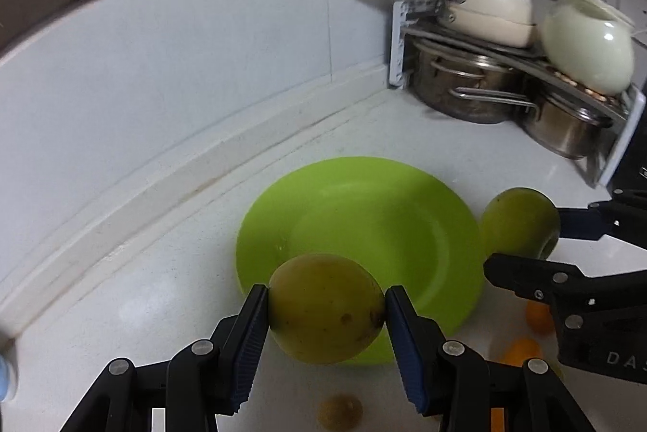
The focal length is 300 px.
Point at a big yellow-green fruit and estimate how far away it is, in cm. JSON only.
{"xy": [326, 305], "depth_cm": 9.8}
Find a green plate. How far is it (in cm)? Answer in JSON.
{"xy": [382, 214], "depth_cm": 29.0}
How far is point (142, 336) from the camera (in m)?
0.213
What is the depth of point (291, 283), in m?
0.105
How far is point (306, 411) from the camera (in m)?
0.176
